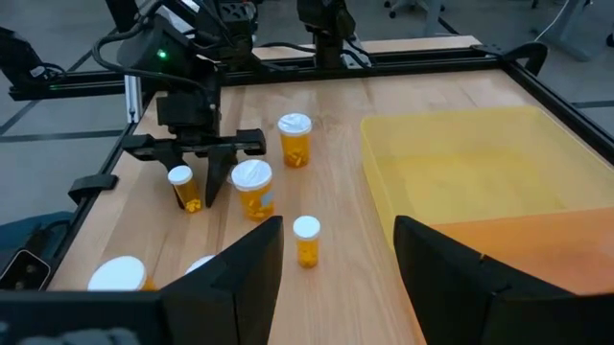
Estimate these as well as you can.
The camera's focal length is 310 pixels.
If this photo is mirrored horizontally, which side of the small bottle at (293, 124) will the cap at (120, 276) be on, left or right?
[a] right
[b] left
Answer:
a
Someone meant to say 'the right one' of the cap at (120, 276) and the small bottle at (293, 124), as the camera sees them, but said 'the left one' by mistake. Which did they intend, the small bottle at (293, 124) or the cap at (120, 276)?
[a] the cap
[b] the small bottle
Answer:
b
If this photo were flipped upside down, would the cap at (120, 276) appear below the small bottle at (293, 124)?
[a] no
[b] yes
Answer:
a
